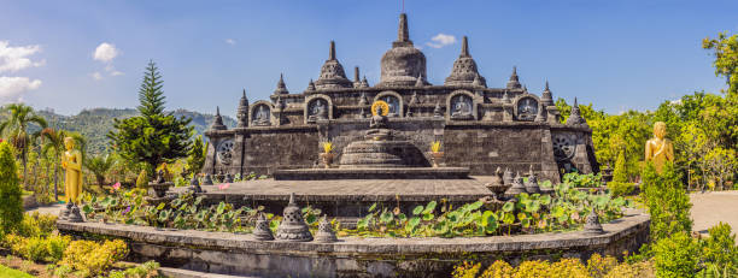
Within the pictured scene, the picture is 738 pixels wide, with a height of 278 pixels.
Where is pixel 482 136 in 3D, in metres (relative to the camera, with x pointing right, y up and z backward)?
(5.48, 0.12, -21.42)

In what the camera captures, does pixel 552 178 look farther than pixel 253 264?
Yes

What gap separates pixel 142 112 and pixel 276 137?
40.5 feet

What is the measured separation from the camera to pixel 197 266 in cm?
731

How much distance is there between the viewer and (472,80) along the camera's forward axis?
103ft

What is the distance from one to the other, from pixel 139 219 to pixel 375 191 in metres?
5.03

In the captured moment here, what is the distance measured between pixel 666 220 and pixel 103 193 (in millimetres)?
29720

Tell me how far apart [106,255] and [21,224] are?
4274 millimetres

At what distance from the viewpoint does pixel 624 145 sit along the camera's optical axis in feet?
109

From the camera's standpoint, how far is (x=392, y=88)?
27.5 meters

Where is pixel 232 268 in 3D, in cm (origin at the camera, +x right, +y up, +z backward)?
(-217, -206, -705)

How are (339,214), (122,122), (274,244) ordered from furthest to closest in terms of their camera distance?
(122,122) > (339,214) > (274,244)

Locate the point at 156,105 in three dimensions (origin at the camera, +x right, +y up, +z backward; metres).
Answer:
(-14.91, 2.36, -31.20)

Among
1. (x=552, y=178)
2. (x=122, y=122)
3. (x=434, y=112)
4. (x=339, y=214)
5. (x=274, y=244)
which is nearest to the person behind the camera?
(x=274, y=244)

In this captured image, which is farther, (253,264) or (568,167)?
(568,167)

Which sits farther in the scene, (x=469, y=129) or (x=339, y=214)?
(x=469, y=129)

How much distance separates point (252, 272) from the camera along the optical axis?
22.6 ft

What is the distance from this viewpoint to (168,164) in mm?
30562

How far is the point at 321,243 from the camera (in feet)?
21.4

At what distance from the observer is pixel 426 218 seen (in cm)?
777

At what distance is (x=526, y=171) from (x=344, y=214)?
13.9m

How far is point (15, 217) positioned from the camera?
32.2 feet

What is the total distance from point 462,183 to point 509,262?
687 cm
